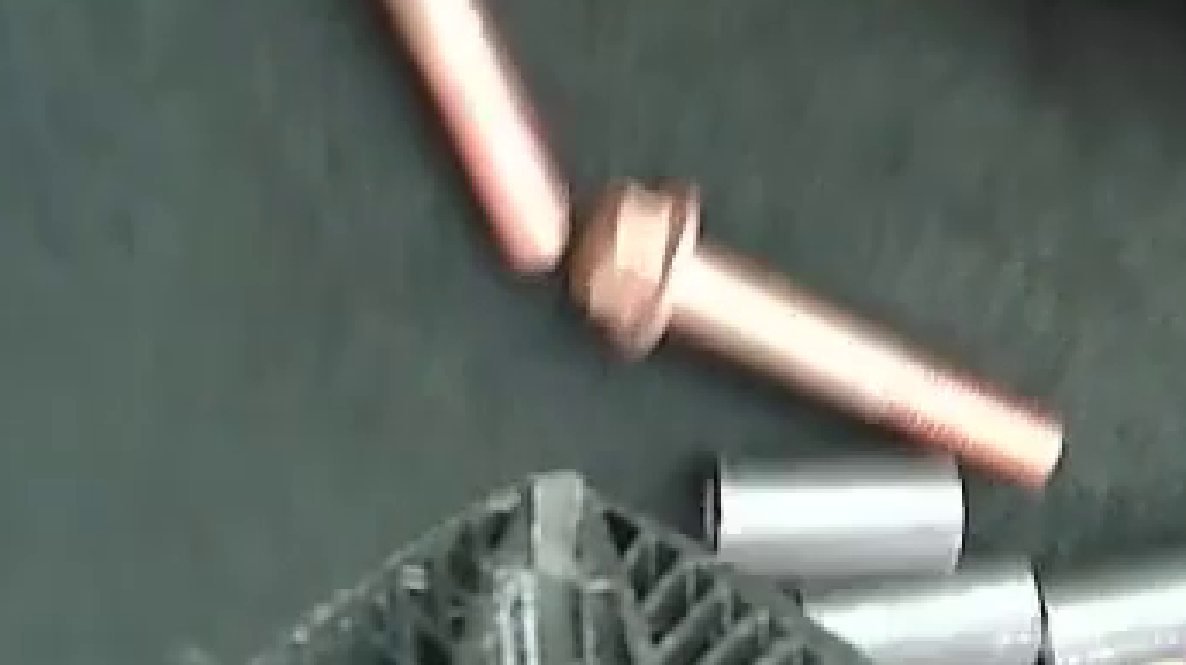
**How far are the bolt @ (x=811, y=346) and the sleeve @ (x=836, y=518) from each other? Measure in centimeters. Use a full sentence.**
The estimated distance from the sleeve @ (x=836, y=518) to the bolt @ (x=811, y=346) is 2.4cm.

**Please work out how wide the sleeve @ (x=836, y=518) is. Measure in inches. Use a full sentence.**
To grasp the sleeve @ (x=836, y=518), the gripper must open about 0.6in.

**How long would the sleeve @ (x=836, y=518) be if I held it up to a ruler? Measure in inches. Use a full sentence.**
The longest measurement of the sleeve @ (x=836, y=518) is around 1.3in.

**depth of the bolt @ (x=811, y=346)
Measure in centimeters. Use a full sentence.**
From the lens, the bolt @ (x=811, y=346) is about 19.0cm away.

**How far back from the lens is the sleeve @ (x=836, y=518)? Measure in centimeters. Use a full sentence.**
The sleeve @ (x=836, y=518) lies at roughly 19.9cm from the camera.

